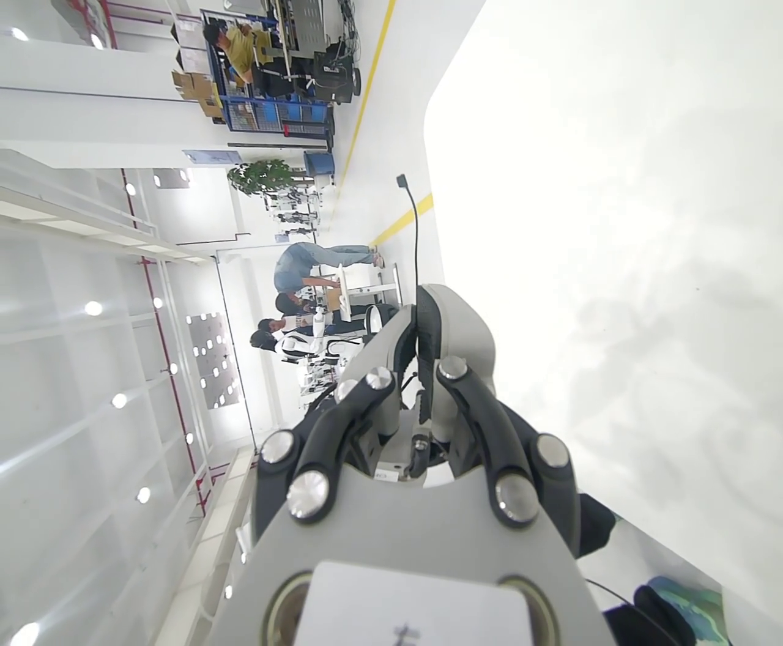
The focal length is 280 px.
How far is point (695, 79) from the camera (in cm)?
17.4
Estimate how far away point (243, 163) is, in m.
4.49
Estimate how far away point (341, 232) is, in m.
5.11
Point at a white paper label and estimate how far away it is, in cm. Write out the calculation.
Location: (355, 604)
Edge pixels: (305, 603), (525, 603)
Size in the image = 525 - 305 = 220 px
Physical size ≈ 3.5 cm
Distance = focal length · physical size / size in the image = 280 · 3.5 / 220 = 4.5 cm
